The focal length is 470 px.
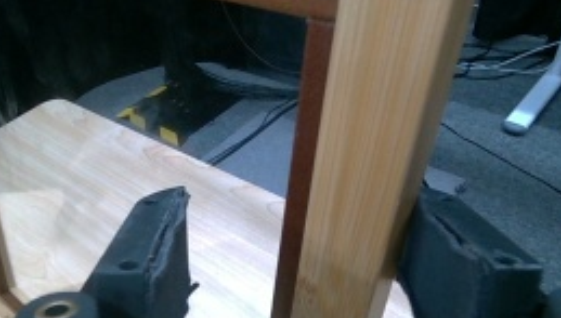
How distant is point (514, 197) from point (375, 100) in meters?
1.38

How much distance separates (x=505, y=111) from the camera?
160.6 centimetres

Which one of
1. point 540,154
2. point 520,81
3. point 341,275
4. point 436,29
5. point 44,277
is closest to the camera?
point 436,29

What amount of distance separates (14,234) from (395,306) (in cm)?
25.7

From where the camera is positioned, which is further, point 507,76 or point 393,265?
point 507,76

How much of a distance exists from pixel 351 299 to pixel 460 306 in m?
0.02

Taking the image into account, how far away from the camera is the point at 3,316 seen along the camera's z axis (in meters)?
0.26

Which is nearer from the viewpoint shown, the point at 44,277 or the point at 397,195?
the point at 397,195

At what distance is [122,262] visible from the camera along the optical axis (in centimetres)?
7.1

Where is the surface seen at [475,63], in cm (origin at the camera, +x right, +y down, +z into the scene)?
(73.5, -35.7, 184.9)

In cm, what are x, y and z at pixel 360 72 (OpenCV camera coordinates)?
(1.3, -1.5, 8.2)

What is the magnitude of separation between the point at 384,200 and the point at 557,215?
1.36 m

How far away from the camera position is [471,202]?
130.1 centimetres

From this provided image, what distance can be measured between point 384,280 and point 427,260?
0.01 m

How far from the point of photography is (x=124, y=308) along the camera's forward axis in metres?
0.07

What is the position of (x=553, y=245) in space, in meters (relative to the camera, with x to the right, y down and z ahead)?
(0.665, 0.213, 1.173)

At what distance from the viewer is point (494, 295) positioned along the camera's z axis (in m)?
0.07

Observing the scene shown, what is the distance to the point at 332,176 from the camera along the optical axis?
0.09 meters

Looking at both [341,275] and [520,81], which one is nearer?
[341,275]

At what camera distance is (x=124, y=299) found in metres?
0.07

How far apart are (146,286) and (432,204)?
55mm

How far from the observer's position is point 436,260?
83 millimetres

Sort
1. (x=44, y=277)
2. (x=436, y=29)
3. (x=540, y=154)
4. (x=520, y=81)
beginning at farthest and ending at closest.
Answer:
1. (x=520, y=81)
2. (x=540, y=154)
3. (x=44, y=277)
4. (x=436, y=29)
